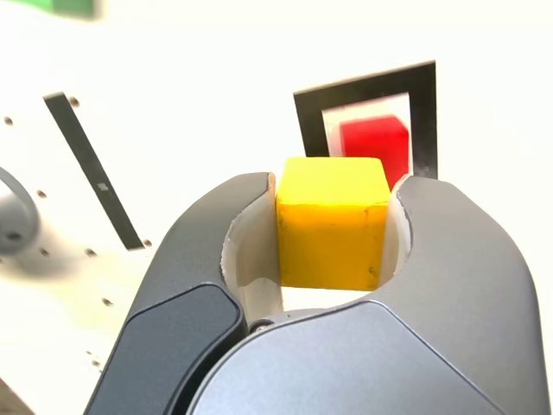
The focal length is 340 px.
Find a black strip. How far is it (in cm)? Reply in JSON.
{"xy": [58, 104], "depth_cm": 26.3}
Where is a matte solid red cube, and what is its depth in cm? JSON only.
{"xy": [381, 137], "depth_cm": 22.4}
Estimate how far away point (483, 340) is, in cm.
5.5
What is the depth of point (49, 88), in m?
0.258
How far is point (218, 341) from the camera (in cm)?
6.3
